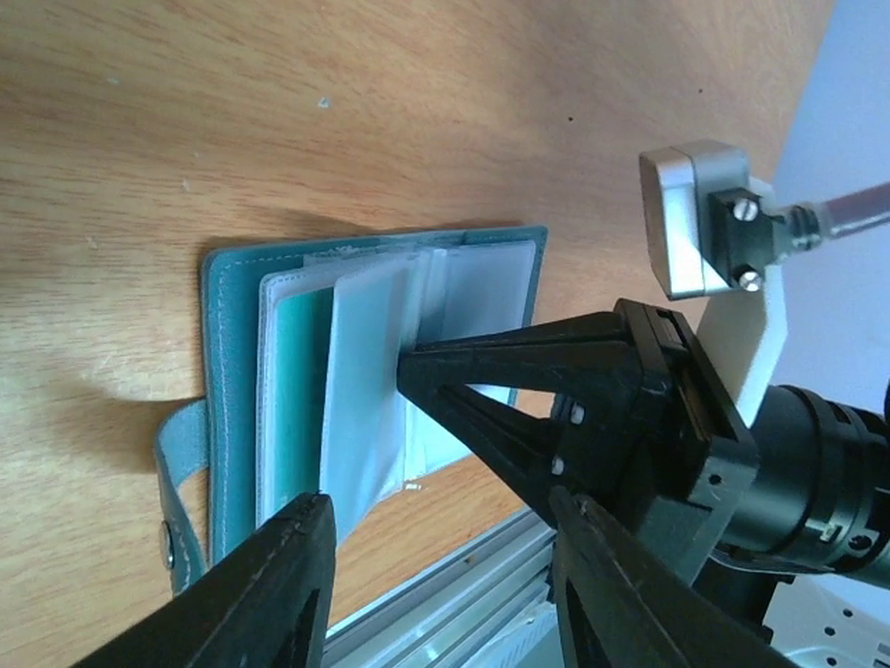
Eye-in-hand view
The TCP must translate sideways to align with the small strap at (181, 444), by 7.0 centimeters left.
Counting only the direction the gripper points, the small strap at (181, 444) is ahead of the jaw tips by 4.3 centimeters.
